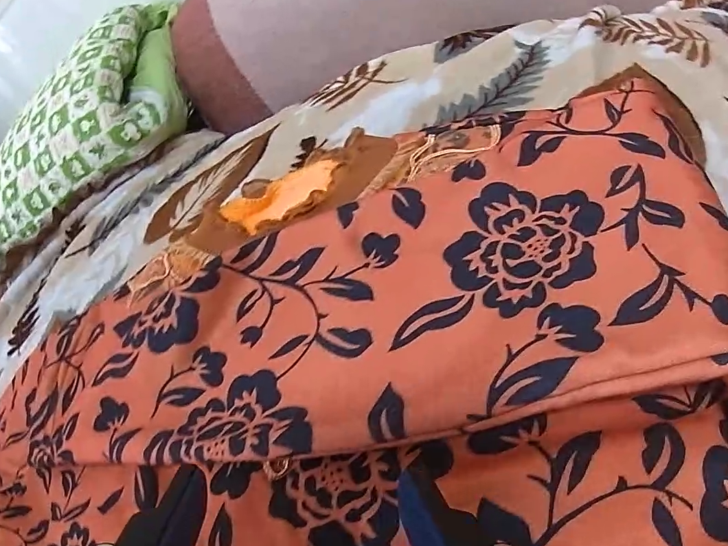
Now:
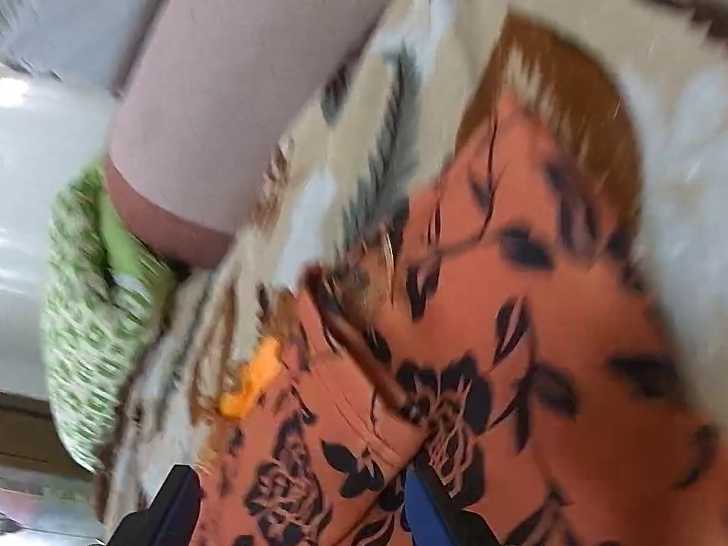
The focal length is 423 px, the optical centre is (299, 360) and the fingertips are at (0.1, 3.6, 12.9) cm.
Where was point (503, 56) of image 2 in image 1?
[625, 77]
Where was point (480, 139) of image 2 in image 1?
[616, 91]
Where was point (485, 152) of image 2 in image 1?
[621, 96]
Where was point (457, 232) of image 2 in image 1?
[584, 126]
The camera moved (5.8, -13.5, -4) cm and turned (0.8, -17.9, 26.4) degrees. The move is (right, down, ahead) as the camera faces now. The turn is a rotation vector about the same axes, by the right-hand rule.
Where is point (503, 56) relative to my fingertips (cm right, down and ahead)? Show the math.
Same point in image 1: (625, 77)
Lens distortion: too large to triangulate
Depth by eye ≈ 16.2 cm
Right of the camera ≈ 10.9 cm
Down from the camera ≈ -16.2 cm
From the fingertips = (right, down, depth) − fingertips = (10.9, -16.2, 16.2) − (0.1, 3.6, 12.9) = (10.8, -19.8, 3.3) cm
If I closed now, would that point be between the fingertips? no
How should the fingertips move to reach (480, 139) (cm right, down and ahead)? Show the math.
Same point in image 1: (616, 91)
Lens distortion: too large to triangulate
Depth by eye ≈ 14.1 cm
Right of the camera ≈ 7.3 cm
Down from the camera ≈ -8.9 cm
From the fingertips = (right, down, depth) − fingertips = (7.3, -8.9, 14.1) − (0.1, 3.6, 12.9) = (7.2, -12.5, 1.2) cm
If I closed now, would that point be between the fingertips? no
